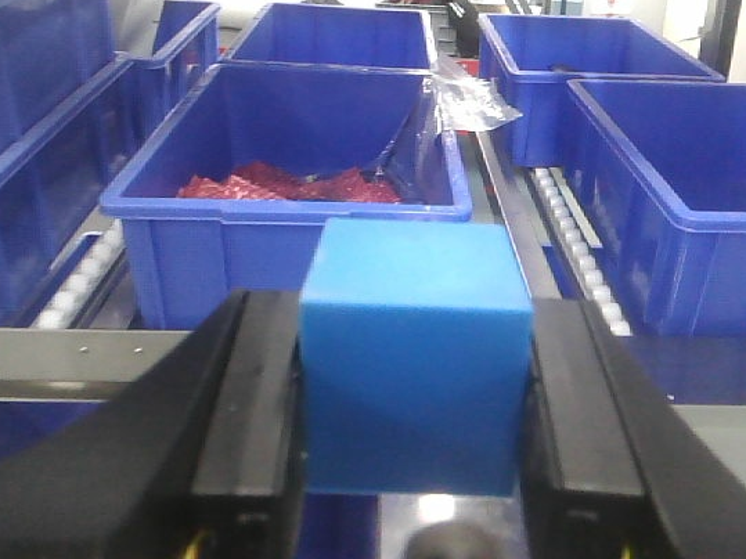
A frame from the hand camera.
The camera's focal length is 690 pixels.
The width of the blue block @ (417, 372) is 3 cm.
The camera is separated from the blue block @ (417, 372) by 10 cm.
